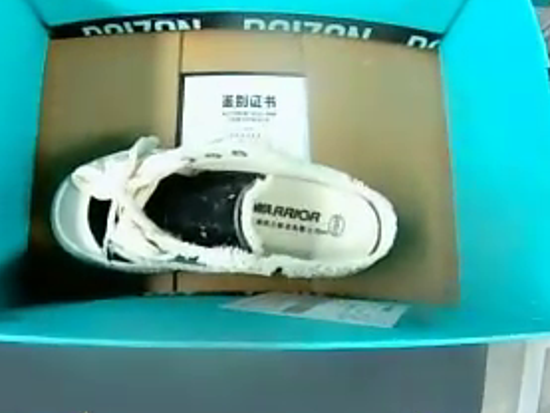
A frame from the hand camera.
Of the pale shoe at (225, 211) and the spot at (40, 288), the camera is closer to the pale shoe at (225, 211).
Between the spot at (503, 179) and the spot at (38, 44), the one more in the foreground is the spot at (503, 179).
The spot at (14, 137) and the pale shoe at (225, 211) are 204 millimetres apart.
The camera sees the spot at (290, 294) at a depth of 334 millimetres.
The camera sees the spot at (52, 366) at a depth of 319 millimetres.
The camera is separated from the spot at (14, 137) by 308 millimetres.
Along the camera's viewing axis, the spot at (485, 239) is 306 millimetres out.
